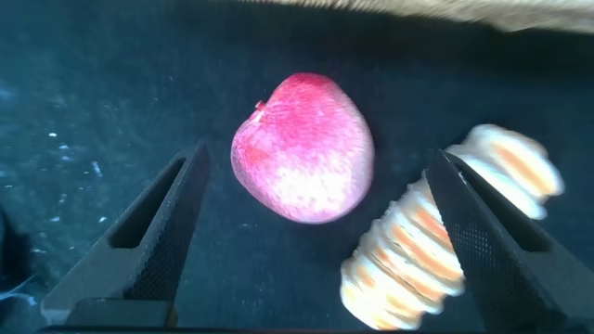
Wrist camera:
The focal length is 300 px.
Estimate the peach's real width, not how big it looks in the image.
2.6 inches
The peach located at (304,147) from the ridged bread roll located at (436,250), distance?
3.8 inches
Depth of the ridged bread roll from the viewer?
6.3 inches
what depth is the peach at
4.8 inches
